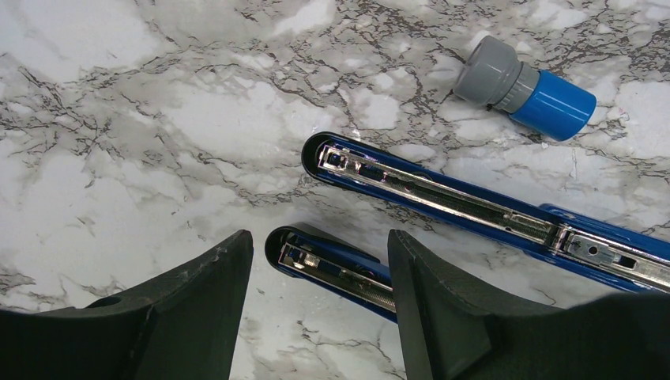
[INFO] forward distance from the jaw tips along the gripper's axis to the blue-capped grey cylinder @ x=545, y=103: 0.06 meters
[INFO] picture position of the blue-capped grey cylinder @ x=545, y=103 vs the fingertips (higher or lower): Higher
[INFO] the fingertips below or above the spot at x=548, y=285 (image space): Above
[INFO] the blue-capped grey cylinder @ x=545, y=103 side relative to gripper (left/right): Right
